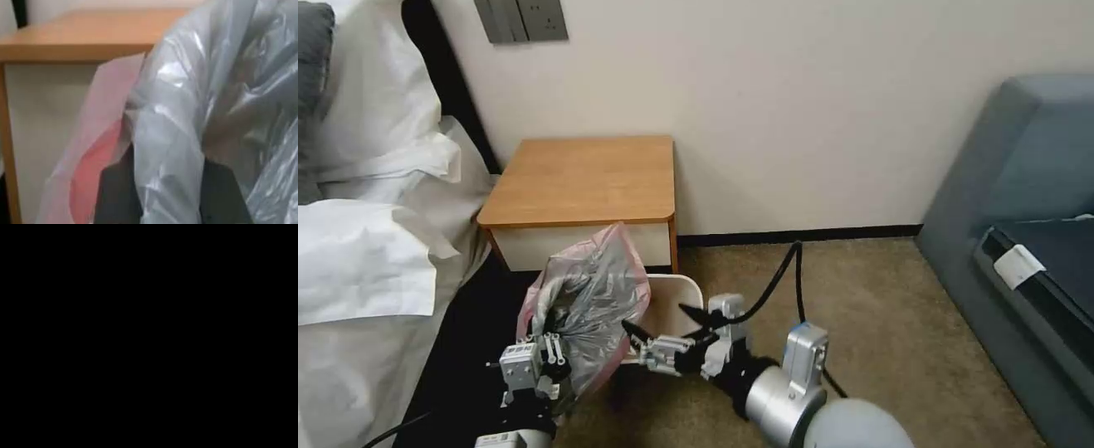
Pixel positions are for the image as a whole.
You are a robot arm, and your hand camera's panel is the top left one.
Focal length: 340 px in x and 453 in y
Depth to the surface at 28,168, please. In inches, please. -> About 14.4 in
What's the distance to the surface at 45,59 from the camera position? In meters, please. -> About 0.319 m
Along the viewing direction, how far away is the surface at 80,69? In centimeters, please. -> About 33.3 cm
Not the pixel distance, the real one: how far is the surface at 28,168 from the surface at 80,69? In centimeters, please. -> About 10.7 cm
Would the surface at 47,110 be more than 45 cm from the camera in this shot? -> No
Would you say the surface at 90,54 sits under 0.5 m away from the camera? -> Yes
